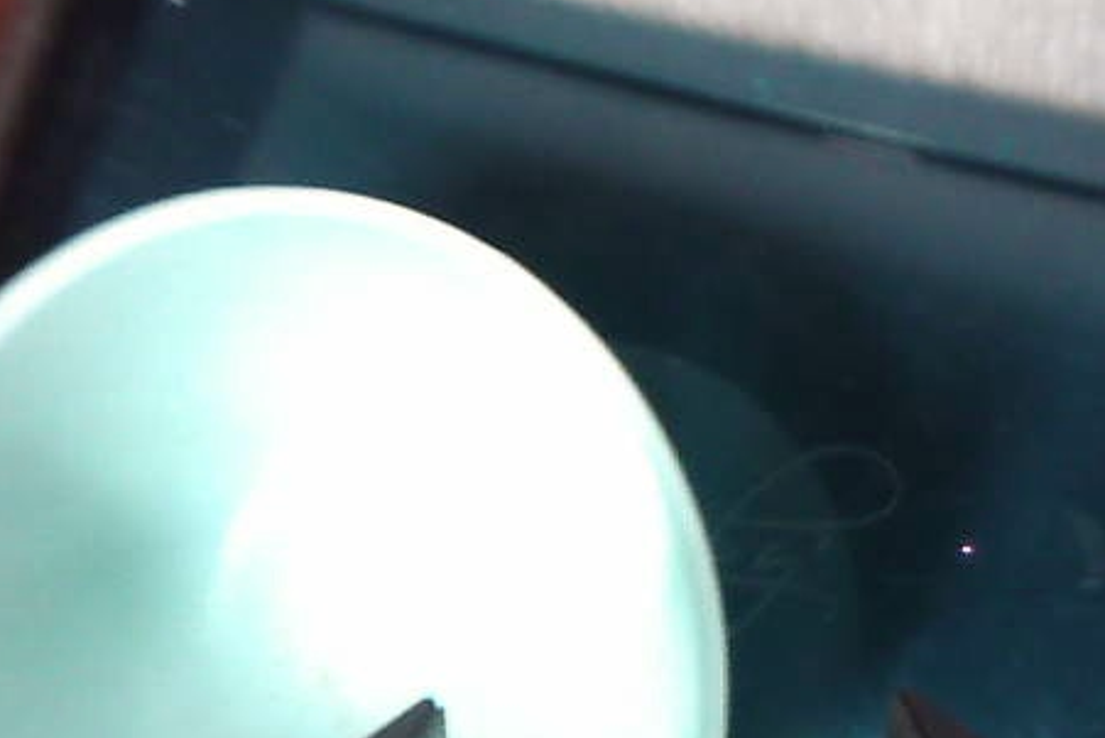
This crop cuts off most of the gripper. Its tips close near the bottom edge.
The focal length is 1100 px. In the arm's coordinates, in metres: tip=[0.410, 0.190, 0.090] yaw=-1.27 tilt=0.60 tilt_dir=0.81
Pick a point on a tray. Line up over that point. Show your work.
Tray: pixel (1084, 449)
Where the gripper would land: (670, 732)
Gap right in the image ~ 0.047 m
Gap up in the image ~ 0.039 m
Image right, in the arm's axes = (cos(yaw), sin(yaw)) = (cos(-1.27), sin(-1.27)) = (0.296, -0.955)
Image up, in the arm's axes = (-sin(yaw), cos(yaw)) = (0.955, 0.296)
Move = gap right * image right + gap up * image up = 0.047 * (0.296, -0.955) + 0.039 * (0.955, 0.296) = (0.051, -0.033) m
Target = tip + move = (0.410, 0.190) + (0.051, -0.033) = (0.461, 0.157) m
Distance to move = sqrt(0.051**2 + (-0.033)**2) = 0.061 m
Lined up before the move (within 0.02 m)? 0.061 >= 0.02, so no
